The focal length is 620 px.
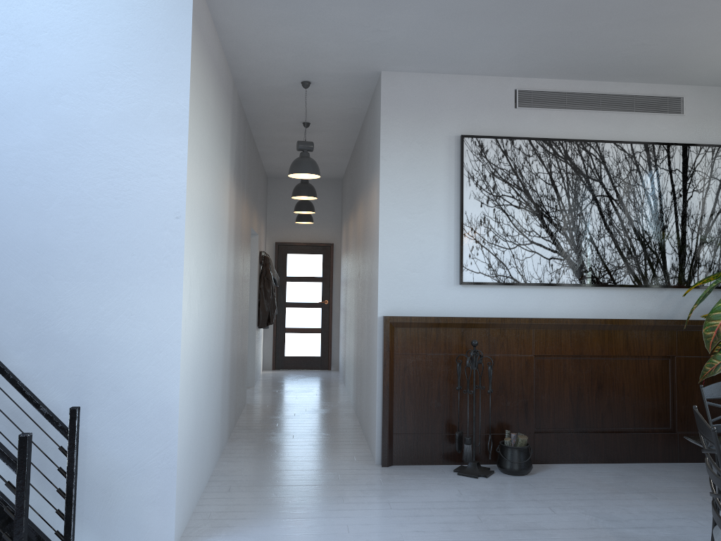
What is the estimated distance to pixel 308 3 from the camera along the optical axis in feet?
13.4

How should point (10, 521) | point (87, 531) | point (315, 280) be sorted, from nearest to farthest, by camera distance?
point (10, 521) < point (87, 531) < point (315, 280)

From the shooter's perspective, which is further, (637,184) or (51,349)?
(637,184)

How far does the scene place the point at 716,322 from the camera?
4.51 meters

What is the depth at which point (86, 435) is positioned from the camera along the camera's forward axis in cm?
342

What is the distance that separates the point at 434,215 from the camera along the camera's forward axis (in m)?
5.32

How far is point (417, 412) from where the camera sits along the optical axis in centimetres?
516

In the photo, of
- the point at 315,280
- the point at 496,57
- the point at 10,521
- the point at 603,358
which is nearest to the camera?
the point at 10,521

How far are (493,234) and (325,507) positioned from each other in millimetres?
2565

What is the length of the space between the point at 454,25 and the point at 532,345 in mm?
2680

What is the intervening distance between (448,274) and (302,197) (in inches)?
99.2

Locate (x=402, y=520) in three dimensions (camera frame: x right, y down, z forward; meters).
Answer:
(0.26, 1.73, 3.93)

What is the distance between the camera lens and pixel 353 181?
8.35 m

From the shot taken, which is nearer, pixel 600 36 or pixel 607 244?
pixel 600 36

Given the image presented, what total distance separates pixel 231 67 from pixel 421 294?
2.52 m

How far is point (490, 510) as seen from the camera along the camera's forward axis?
13.6 feet

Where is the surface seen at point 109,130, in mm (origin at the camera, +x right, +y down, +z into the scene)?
(-1422, -650, 3535)

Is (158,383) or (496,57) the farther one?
(496,57)

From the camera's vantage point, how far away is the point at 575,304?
538 centimetres

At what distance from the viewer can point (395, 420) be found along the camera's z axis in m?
5.14

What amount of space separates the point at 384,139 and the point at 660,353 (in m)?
3.01

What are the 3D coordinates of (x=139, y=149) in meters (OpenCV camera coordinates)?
(-1.25, -0.54, 3.54)

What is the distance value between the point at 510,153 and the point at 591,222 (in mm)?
928
